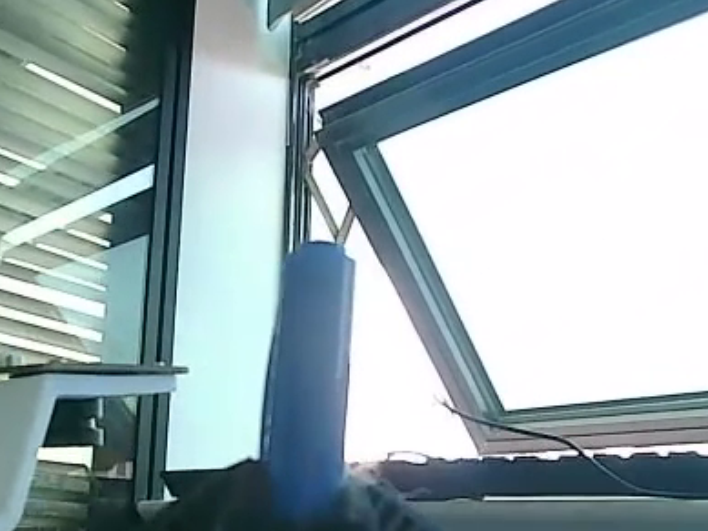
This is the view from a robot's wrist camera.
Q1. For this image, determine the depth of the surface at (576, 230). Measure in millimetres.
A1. 836

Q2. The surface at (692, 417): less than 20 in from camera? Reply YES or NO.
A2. NO.

